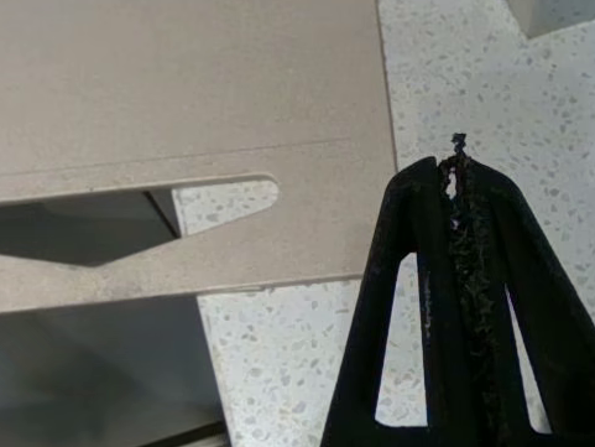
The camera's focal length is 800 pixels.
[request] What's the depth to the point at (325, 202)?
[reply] About 342 mm.
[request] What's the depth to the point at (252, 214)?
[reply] About 345 mm.
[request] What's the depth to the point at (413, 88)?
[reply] About 364 mm.
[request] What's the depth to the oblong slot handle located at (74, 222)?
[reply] About 362 mm.
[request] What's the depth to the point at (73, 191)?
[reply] About 358 mm.
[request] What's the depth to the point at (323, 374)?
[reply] About 293 mm.
